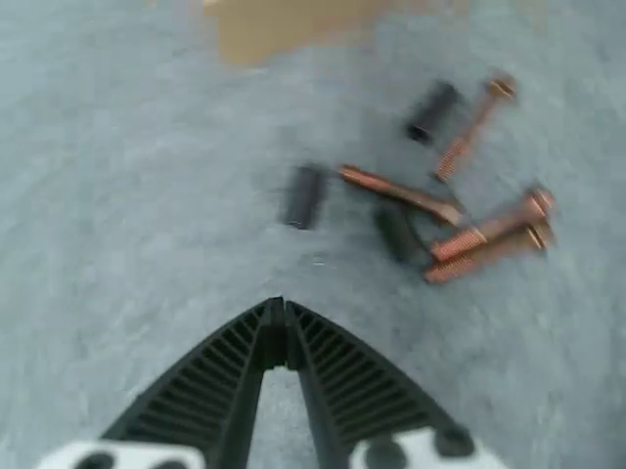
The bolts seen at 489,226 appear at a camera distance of 254 millimeters.
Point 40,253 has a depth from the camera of 263 millimeters.
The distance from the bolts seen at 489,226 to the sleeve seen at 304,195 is 107 millimeters.
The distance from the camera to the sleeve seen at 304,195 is 251 millimeters.
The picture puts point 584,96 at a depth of 275 millimeters.
